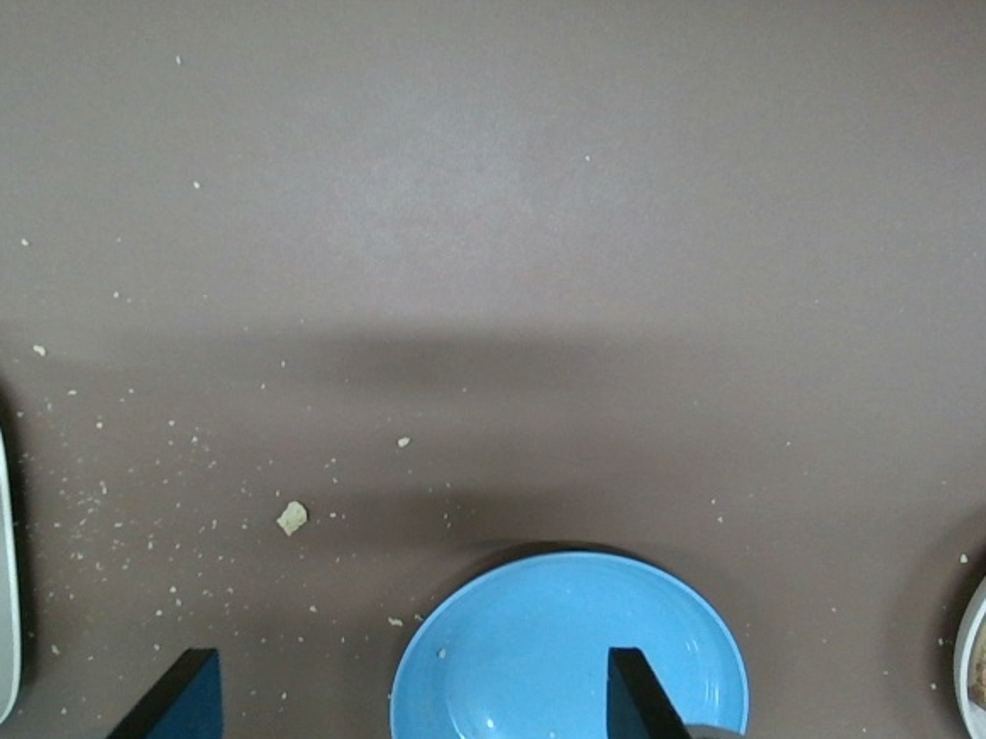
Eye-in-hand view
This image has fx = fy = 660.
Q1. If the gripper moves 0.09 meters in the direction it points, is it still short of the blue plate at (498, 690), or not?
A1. yes

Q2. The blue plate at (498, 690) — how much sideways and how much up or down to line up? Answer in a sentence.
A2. To line the gripper up with the blue plate at (498, 690), it should move 0.034 meters to the right and 0.116 meters down.

